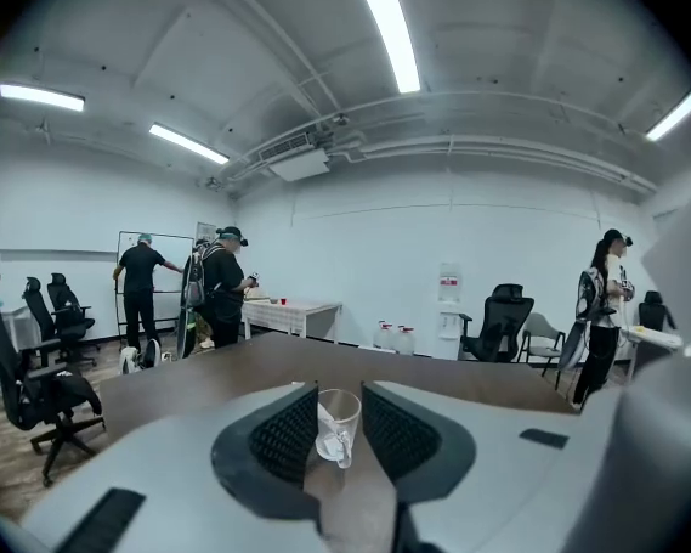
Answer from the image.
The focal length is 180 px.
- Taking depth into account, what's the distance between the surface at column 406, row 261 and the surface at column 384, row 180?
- approx. 1.38 m
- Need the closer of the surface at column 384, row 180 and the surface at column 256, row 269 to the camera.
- the surface at column 384, row 180
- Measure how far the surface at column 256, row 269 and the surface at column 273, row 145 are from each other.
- approx. 2.49 m
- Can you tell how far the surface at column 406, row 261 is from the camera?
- approx. 2.60 m
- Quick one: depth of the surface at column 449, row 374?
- approx. 0.57 m
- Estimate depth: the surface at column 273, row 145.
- approx. 2.43 m
